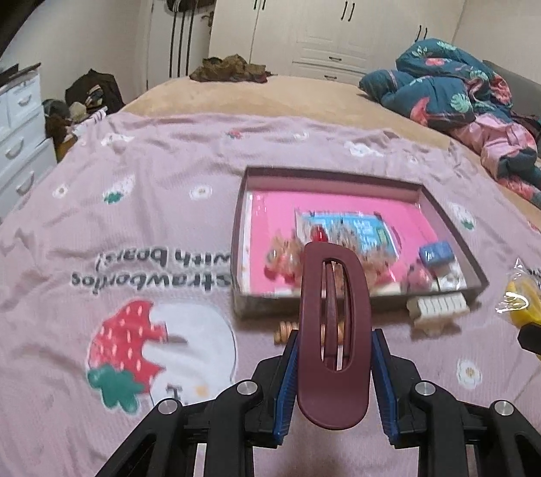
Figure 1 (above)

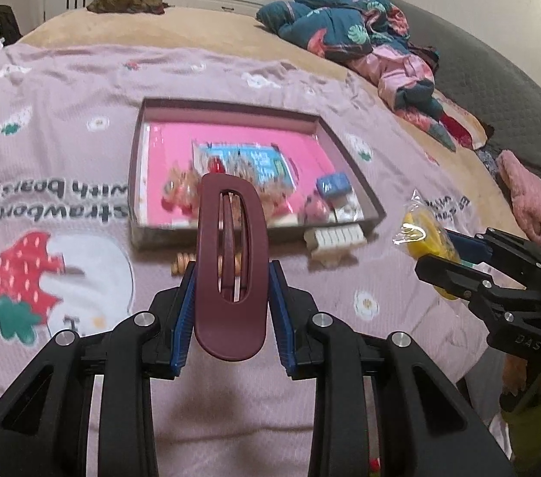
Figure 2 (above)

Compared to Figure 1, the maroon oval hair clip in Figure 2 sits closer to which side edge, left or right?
left
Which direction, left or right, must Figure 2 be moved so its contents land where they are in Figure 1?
right
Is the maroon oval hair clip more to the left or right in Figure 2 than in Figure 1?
left
